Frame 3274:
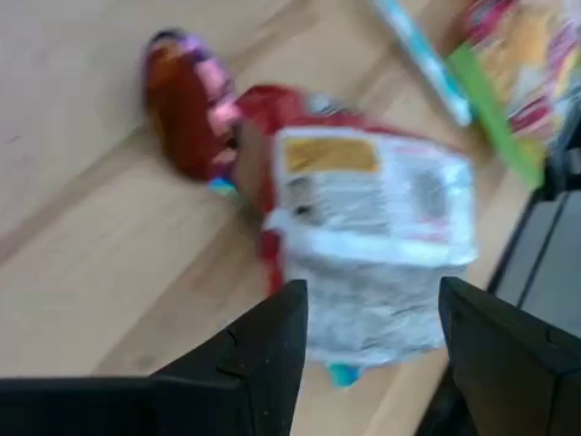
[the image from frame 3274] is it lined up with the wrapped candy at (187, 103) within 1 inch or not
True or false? False
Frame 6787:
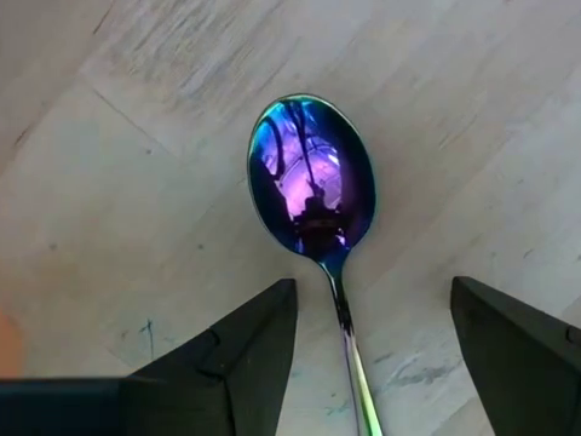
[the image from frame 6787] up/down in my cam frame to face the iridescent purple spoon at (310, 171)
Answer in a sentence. Per the wrist feed, pointing the jaws at the iridescent purple spoon at (310, 171) needs a move up.
